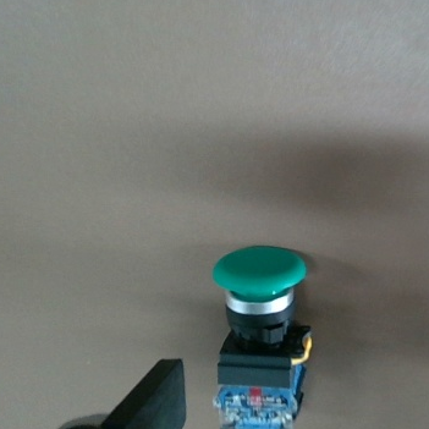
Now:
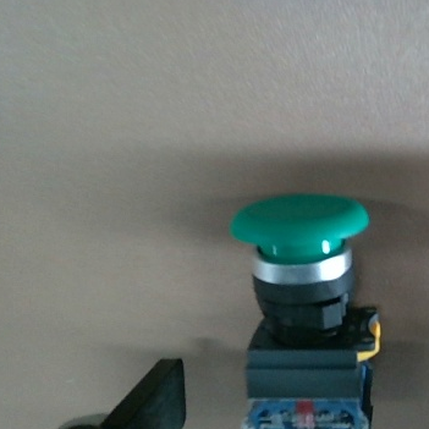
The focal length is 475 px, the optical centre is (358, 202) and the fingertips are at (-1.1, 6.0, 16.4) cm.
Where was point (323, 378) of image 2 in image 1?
[269, 374]
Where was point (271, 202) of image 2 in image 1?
[241, 254]
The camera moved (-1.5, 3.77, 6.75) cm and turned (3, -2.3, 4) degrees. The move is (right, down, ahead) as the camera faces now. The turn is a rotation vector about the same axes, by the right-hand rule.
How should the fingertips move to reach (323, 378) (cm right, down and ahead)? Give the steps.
Same point in image 1: (269, 374)
Lens distortion: small
Without the rotation = (269, 374) rotated by (-3, 2.3, -4) degrees = (300, 407)
Disparity in y = 407 - 378 = 29 px
Pixels from centre = 407 - 202 = 205 px
Depth = (focal length * move down - pixels from centre * move ahead) / disparity = (475 * 3.77 - 205 * 6.75) / 29 = (1790.75 - 1383.75) / 29 = 407 / 29 = 14.0 cm
Right of the camera = (x - centre x) * depth / focal length = (323 - 358) * 14.0 / 475 = -1.0 cm
Down from the camera = (y - centre y) * depth / focal length = (378 - 202) * 14.0 / 475 = 5.2 cm
Offset = (right, down, depth) - fingertips = (-1.0, 5.2, 14.0) - (-1.1, 6.0, 16.4) = (0.1, -0.8, -2.4) cm
Is that point where the fingertips would close? yes
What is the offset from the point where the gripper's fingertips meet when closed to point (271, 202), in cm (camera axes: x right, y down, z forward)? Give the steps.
Same point in image 1: (241, 254)
Lens distortion: small
Without the rotation = (241, 254) rotated by (-3, 2.3, -4) degrees = (265, 286)
Disparity in y = 286 - 202 = 84 px
Pixels from centre = 286 - 202 = 84 px
Depth = (focal length * move down - pixels from centre * move ahead) / disparity = (475 * 3.77 - 84 * 6.75) / 84 = (1790.75 - 567) / 84 = 1223.75 / 84 = 14.6 cm
Right of the camera = (x - centre x) * depth / focal length = (271 - 358) * 14.6 / 475 = -2.7 cm
Down from the camera = (y - centre y) * depth / focal length = (202 - 202) * 14.6 / 475 = 0.0 cm
Offset = (right, down, depth) - fingertips = (-2.7, 0.0, 14.6) - (-1.1, 6.0, 16.4) = (-1.6, -6.0, -1.8) cm
Is that point where the fingertips would close? no
